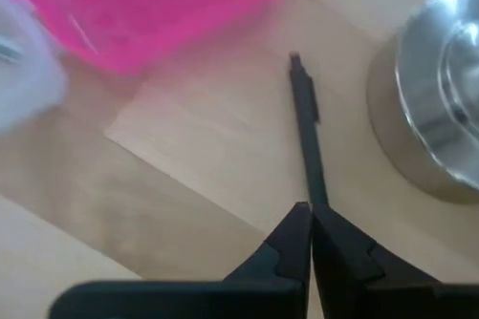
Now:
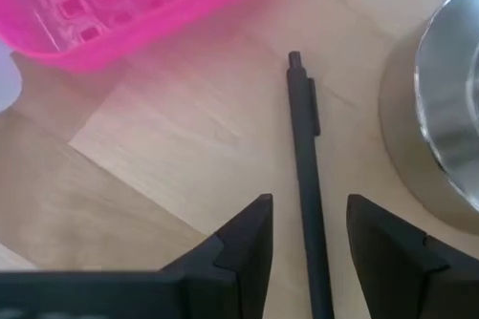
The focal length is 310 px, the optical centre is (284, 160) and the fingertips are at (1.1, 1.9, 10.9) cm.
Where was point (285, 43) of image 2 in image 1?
[286, 47]
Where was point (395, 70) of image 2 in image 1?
[379, 69]
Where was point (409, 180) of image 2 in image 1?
[396, 158]
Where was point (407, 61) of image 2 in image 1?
[389, 62]
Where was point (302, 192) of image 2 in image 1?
[308, 172]
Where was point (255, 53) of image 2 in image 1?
[262, 57]
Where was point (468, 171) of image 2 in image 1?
[447, 149]
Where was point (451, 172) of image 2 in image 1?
[433, 150]
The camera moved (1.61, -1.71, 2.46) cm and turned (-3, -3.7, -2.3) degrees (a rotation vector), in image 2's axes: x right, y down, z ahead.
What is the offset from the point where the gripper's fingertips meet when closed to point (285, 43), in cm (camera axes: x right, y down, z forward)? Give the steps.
In image 1: (286, 47)
Lens distortion: small
Corrected for the turn = (286, 47) rotated by (3, 3.7, 2.3) degrees = (311, 28)
Disparity in x = 311 - 285 = 26 px
Pixels from centre = 311 - 284 = 27 px
Depth = (focal length * move right - pixels from centre * move ahead) / disparity = (310 * 1.61 - 27 * 2.46) / 26 = (499.1 - 66.42) / 26 = 432.68 / 26 = 16.6 cm
Right of the camera = (x - centre x) * depth / focal length = (285 - 284) * 16.6 / 310 = 0.1 cm
Down from the camera = (y - centre y) * depth / focal length = (43 - 160) * 16.6 / 310 = -6.3 cm
From the fingertips = (right, down, depth) - fingertips = (0.1, -6.3, 16.6) - (1.1, 1.9, 10.9) = (-1.0, -8.2, 5.7) cm
Between the fingers? no
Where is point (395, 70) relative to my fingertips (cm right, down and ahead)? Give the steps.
In image 1: (379, 69)
Lens distortion: small
Corrected for the turn = (379, 69) rotated by (3, 3.7, 2.3) degrees = (407, 53)
Disparity in y = 53 - 70 = -17 px
Pixels from centre = 53 - 160 = -107 px
Depth = (focal length * move down - pixels from centre * move ahead) / disparity = (310 * (-1.71) - (-107) * 2.46) / (-17) = (-530.1 - (-263.22)) / (-17) = -266.88 / (-17) = 15.7 cm
Right of the camera = (x - centre x) * depth / focal length = (395 - 284) * 15.7 / 310 = 5.6 cm
Down from the camera = (y - centre y) * depth / focal length = (70 - 160) * 15.7 / 310 = -4.6 cm
From the fingertips = (right, down, depth) - fingertips = (5.6, -4.6, 15.7) - (1.1, 1.9, 10.9) = (4.5, -6.5, 4.8) cm
Between the fingers? no
